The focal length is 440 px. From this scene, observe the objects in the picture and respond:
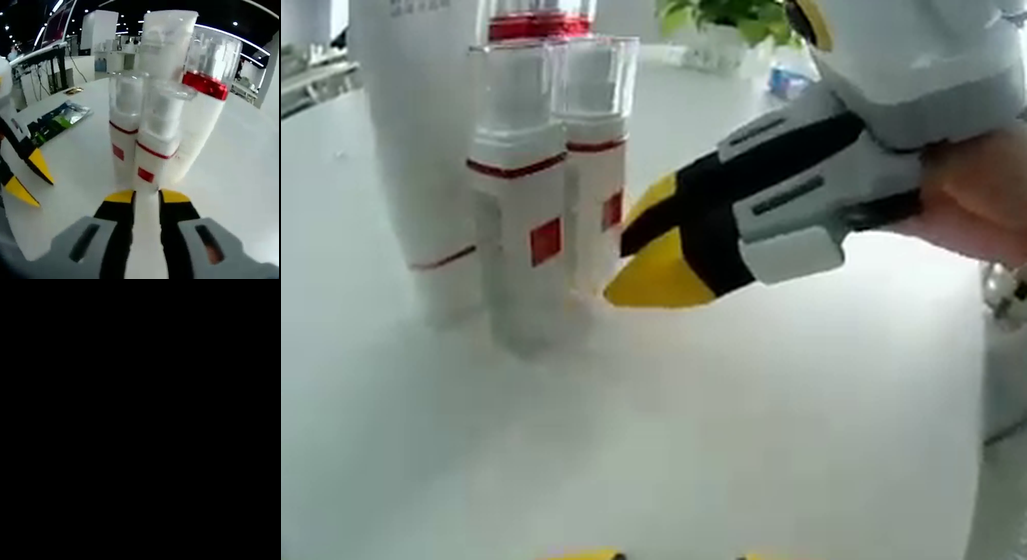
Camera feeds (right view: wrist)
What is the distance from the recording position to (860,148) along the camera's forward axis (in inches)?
5.13

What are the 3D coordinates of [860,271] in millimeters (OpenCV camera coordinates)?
(136, -9, 266)

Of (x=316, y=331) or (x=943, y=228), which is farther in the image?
(x=316, y=331)

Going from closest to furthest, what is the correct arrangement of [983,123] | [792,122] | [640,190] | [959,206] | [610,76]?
[983,123], [959,206], [610,76], [792,122], [640,190]

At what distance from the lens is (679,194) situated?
0.624 ft

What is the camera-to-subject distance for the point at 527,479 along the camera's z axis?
131mm

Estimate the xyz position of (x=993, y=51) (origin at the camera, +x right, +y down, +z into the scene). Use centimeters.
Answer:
(9.2, -7.1, 8.2)

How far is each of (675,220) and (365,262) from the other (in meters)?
0.187

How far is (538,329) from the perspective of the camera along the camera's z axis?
173 millimetres

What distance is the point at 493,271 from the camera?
0.154 metres

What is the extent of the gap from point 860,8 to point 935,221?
8.1 cm

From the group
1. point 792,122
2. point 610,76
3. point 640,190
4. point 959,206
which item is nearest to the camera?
point 959,206

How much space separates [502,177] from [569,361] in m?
0.083

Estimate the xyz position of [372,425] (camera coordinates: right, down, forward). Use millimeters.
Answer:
(-113, 51, 138)

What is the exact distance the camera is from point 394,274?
0.708 ft

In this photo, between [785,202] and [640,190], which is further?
[640,190]

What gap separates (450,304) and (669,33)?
1055 millimetres

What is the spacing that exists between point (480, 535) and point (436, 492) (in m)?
0.023

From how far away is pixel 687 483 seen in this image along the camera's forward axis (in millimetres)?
135

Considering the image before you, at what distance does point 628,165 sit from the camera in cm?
35.8

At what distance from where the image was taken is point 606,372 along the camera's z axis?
17.3cm

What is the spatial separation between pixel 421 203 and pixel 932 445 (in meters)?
0.238
